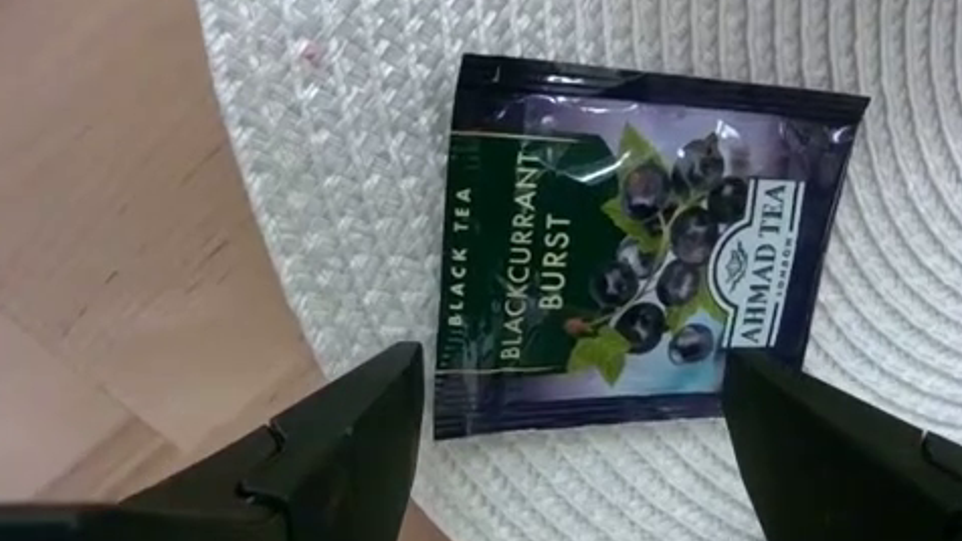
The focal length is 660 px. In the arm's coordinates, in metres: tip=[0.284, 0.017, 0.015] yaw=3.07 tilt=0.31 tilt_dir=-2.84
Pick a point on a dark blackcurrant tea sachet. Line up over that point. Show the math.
Dark blackcurrant tea sachet: at (635, 261)
Going straight down, the gripper lands at: (573, 365)
Gap right in the picture: about 0.011 m
Gap up in the picture: about 0.019 m
Picture right, in the arm's axes = (cos(yaw), sin(yaw)) = (cos(3.07), sin(3.07)) = (-0.997, 0.072)
Picture up, in the arm's axes = (-sin(yaw), cos(yaw)) = (-0.072, -0.997)
Move = gap right * picture right + gap up * picture up = 0.011 * (-0.997, 0.072) + 0.019 * (-0.072, -0.997) = (-0.012, -0.018) m
Goal = tip + move = (0.284, 0.017) + (-0.012, -0.018) = (0.272, -0.001) m
Distance to move = sqrt((-0.012)^2 + (-0.018)^2) = 0.022 m
Lined up before moving (within 0.02 m)? 0.022 >= 0.02, so no
